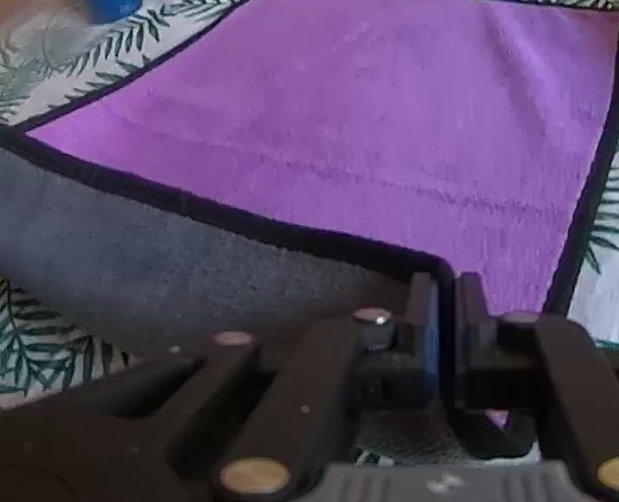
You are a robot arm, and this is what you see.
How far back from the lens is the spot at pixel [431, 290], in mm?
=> 125 millimeters
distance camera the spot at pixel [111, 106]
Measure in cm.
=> 38.5 centimeters
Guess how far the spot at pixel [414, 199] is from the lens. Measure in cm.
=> 27.3 centimeters
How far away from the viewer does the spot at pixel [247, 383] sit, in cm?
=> 8.6 centimeters
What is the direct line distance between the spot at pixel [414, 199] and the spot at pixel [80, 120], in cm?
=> 22.6 centimeters
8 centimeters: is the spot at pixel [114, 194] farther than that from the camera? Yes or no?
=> yes
